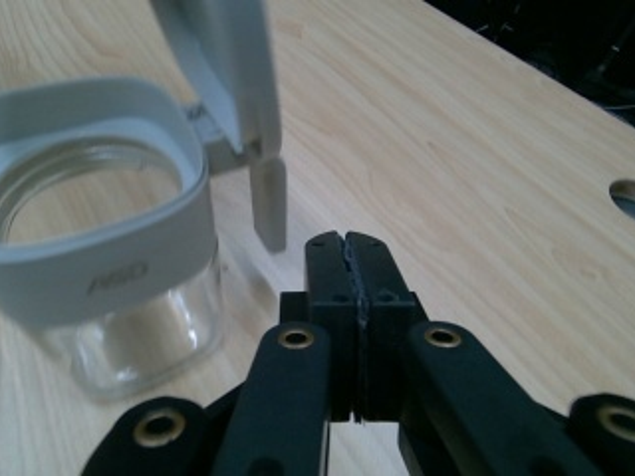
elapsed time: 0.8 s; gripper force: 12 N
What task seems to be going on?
Possibly closing the open container's lid
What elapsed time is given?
The elapsed time given is 0.8 s.
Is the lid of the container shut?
No, the lid is standing open.
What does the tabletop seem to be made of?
Light wood or wood-look laminate
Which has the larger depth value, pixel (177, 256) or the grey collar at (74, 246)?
pixel (177, 256)
